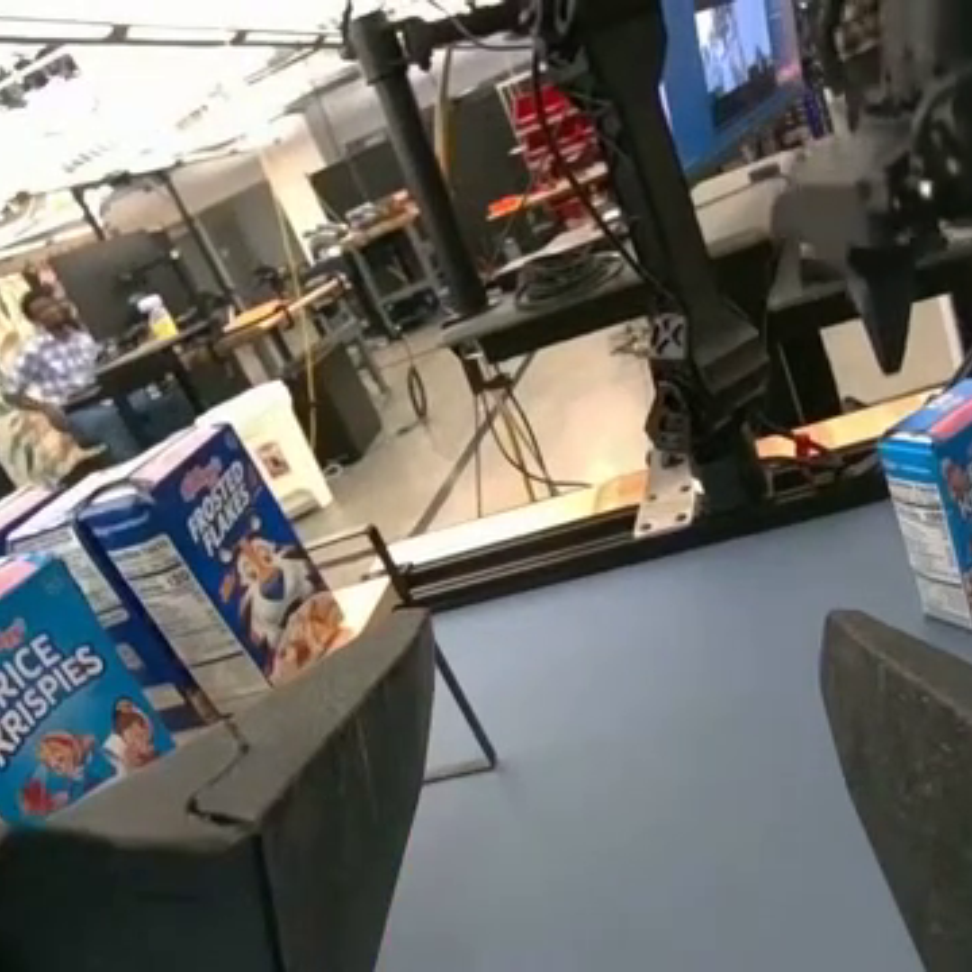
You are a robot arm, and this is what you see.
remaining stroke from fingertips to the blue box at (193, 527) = 10.2 inches.
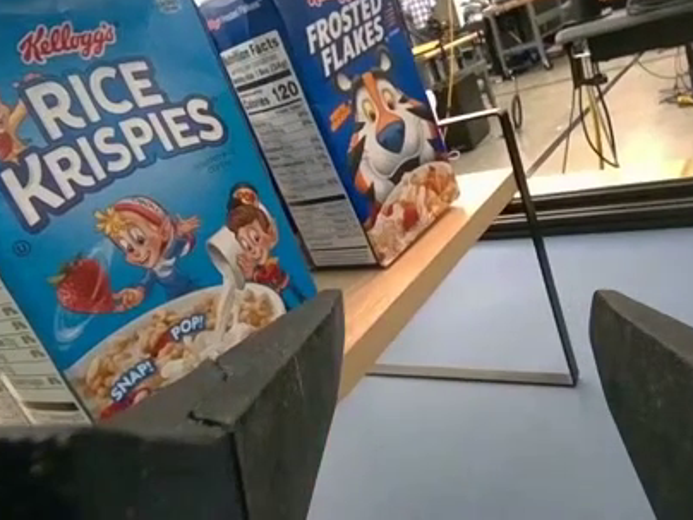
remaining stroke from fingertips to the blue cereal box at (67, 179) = 0.7 inches.
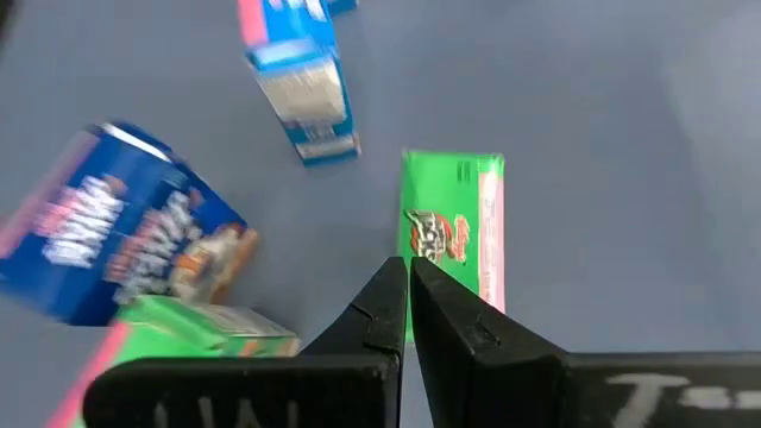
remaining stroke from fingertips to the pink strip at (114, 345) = 0.4 inches.
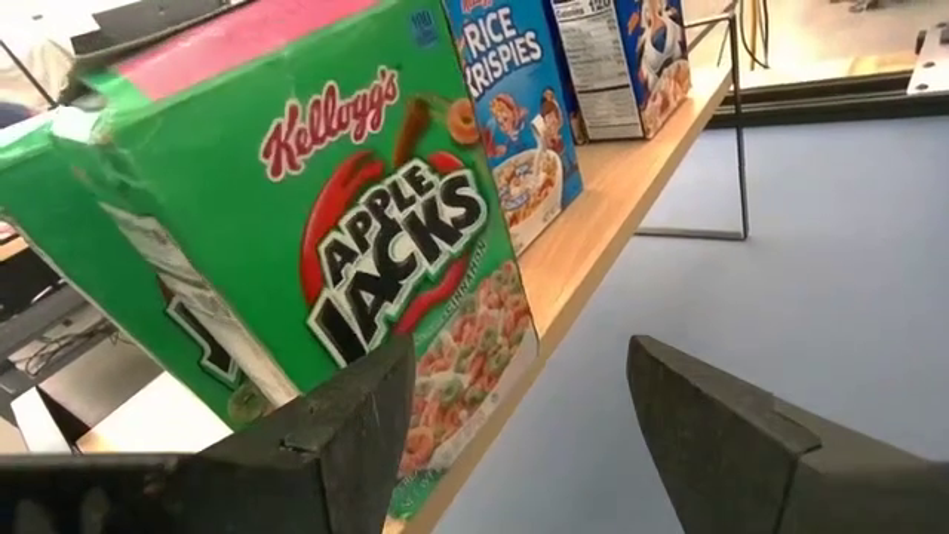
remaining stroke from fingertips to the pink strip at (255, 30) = 0.3 inches.
